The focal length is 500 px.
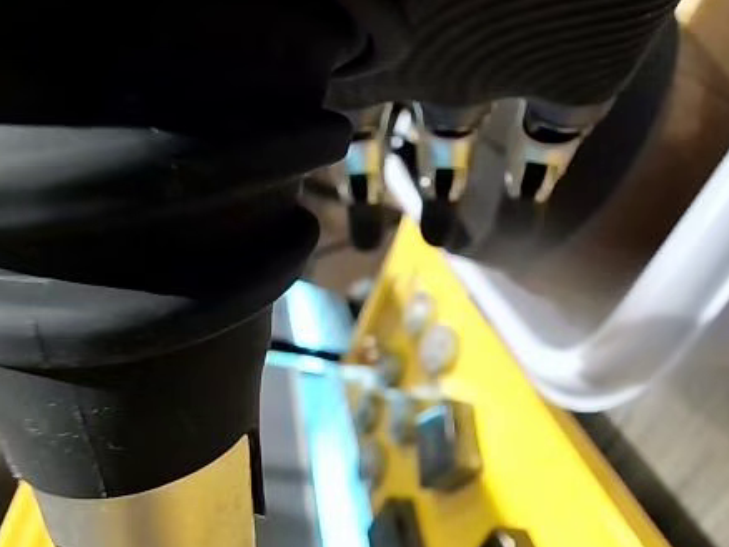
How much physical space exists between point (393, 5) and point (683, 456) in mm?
712

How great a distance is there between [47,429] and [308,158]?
59 millimetres

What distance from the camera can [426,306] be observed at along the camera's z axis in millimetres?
849

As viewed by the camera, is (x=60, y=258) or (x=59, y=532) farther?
(x=59, y=532)

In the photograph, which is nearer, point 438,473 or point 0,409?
point 0,409

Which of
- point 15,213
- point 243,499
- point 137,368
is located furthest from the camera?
point 243,499

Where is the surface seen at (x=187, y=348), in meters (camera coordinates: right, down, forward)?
(-0.027, 0.012, 0.077)

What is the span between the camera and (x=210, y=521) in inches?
3.92

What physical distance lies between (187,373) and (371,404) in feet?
2.88

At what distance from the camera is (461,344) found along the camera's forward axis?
73.7 cm

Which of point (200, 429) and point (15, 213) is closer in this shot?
point (15, 213)

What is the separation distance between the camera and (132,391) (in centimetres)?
7.8

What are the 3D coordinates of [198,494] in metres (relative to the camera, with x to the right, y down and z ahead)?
(-0.032, 0.043, 0.095)

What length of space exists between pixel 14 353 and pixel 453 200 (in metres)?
0.15

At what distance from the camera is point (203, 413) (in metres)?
0.09

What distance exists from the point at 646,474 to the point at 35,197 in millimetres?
754

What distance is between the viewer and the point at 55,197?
0.05 m

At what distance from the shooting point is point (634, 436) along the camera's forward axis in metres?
0.66

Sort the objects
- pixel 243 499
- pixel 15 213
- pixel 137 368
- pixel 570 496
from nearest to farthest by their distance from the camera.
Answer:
pixel 15 213 < pixel 137 368 < pixel 243 499 < pixel 570 496

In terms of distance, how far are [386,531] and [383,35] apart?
0.84m

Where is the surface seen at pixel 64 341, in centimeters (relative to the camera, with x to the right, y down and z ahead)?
(-3.7, 0.9, 6.3)

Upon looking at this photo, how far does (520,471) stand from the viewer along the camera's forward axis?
0.57 m

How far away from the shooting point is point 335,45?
0.216 ft
